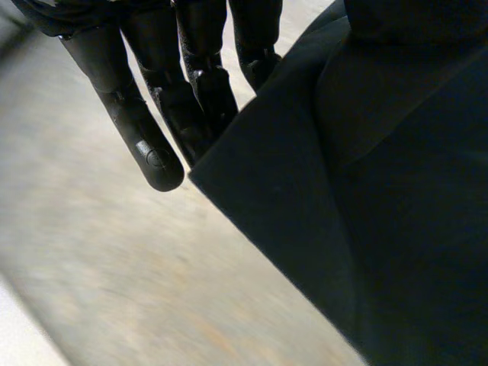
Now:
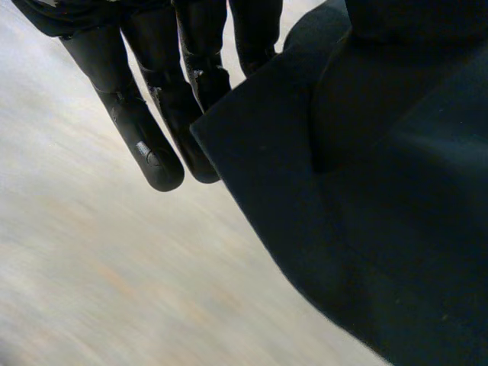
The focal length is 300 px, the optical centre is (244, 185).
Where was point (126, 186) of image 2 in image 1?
[203, 230]
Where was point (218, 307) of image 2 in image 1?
[308, 355]
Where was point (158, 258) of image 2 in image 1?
[241, 302]
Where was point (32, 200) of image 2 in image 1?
[120, 248]
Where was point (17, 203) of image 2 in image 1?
[107, 251]
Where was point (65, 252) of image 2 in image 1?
[151, 297]
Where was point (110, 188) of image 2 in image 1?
[189, 233]
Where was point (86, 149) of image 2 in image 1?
[165, 196]
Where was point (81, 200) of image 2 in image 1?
[164, 246]
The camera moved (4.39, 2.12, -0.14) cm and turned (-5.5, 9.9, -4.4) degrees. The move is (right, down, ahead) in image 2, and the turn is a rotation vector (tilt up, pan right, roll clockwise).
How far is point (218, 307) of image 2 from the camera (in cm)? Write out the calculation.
Same point in image 1: (308, 355)
Lens distortion: small
Without the rotation = (308, 355) rotated by (5.5, -9.9, 4.4) degrees = (242, 318)
Disparity in x = 242 - 218 = 24 px
Pixels from centre = 242 - 244 = -2 px
Depth = (focal length * move right - pixels from centre * move ahead) / disparity = (300 * 4.39 - (-2) * (-0.14)) / 24 = (1317 - 0.28) / 24 = 1316.72 / 24 = 54.9 cm
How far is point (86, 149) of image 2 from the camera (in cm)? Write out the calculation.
Same point in image 1: (165, 196)
Lens distortion: small
Without the rotation = (165, 196) rotated by (5.5, -9.9, 4.4) degrees = (107, 158)
Disparity in x = 107 - 86 = 21 px
Pixels from centre = 107 - 244 = -137 px
Depth = (focal length * move right - pixels from centre * move ahead) / disparity = (300 * 4.39 - (-137) * (-0.14)) / 21 = (1317 - 19.18) / 21 = 1297.82 / 21 = 61.8 cm
